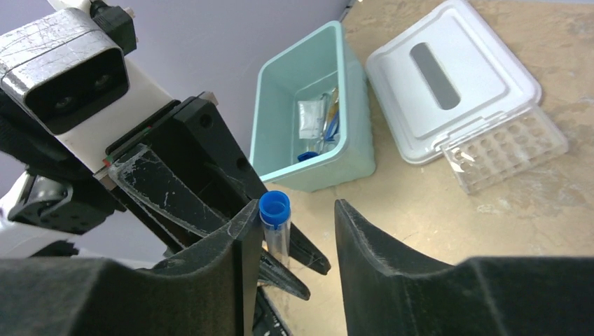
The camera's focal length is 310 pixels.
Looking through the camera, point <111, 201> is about 25.2 cm away.
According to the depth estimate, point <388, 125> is 57.7 cm from the camera.
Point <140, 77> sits 16.1 cm from the camera.
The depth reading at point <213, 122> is 17.0 cm.
